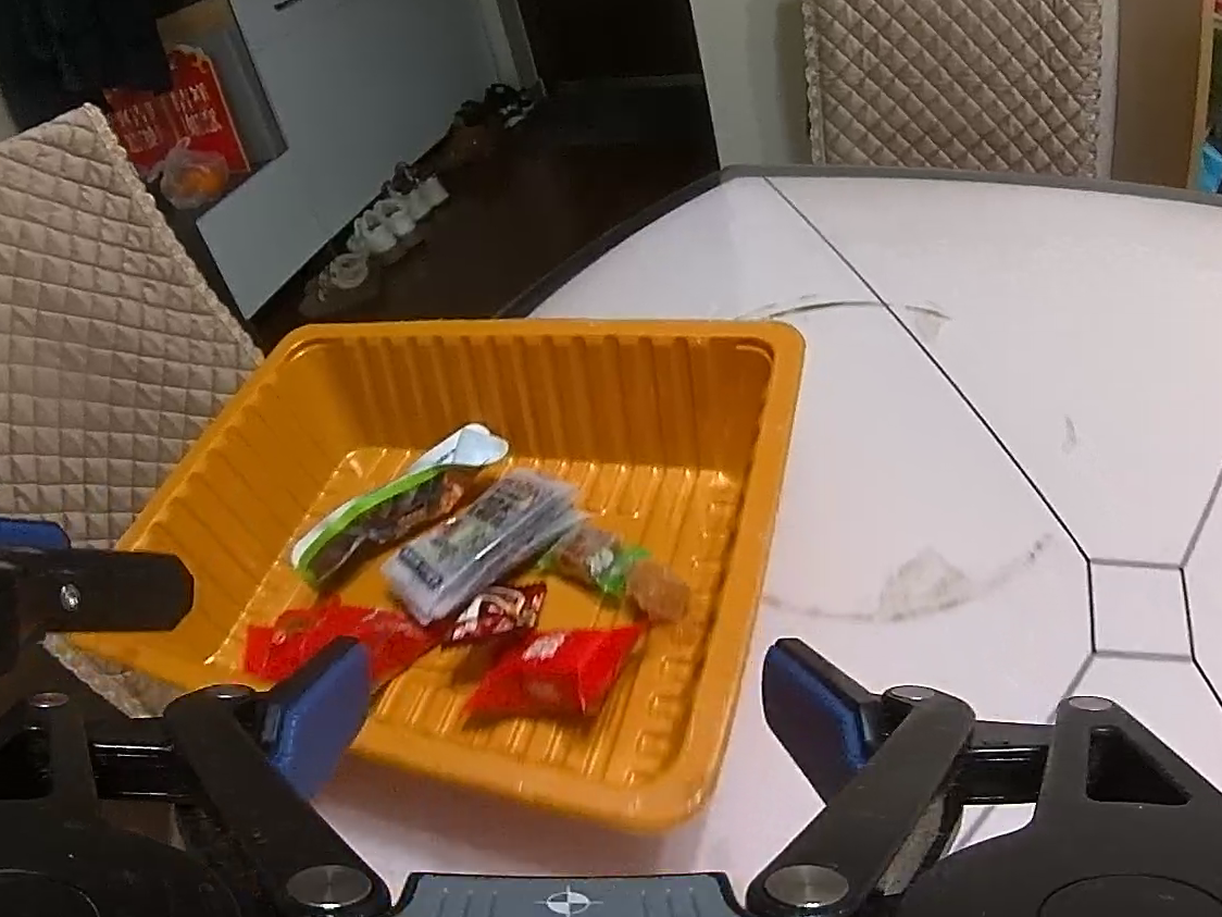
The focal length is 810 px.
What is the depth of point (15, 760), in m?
0.072
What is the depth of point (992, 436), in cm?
34.5
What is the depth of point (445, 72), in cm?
266.4
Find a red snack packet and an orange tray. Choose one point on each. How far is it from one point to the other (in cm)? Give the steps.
Red snack packet: pixel (565, 673), depth ≈ 27.0 cm
Orange tray: pixel (668, 423), depth ≈ 36.3 cm
Gap in the image plane ≈ 10.0 cm
Depth gap = 36.3 - 27.0 = 9.3 cm
Distance = √(gap in the image plane² + depth gap²) = √(10.0² + 9.3²) = 13.7 cm
